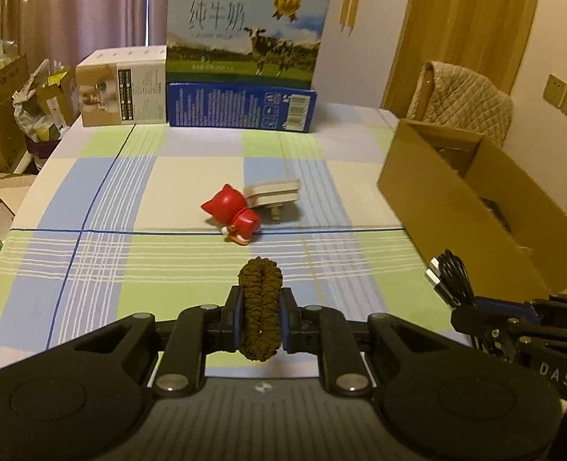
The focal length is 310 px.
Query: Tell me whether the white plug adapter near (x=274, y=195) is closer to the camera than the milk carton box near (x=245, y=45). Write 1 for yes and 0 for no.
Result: 1
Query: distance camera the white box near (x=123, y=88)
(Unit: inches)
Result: approximately 18.0 in
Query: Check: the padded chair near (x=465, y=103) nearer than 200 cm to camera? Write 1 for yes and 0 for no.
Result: 1
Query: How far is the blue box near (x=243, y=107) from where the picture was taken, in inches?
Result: approximately 20.7 in
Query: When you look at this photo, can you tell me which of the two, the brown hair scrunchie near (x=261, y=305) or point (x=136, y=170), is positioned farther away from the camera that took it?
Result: point (x=136, y=170)
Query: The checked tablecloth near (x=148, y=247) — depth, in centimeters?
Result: approximately 32.9 cm
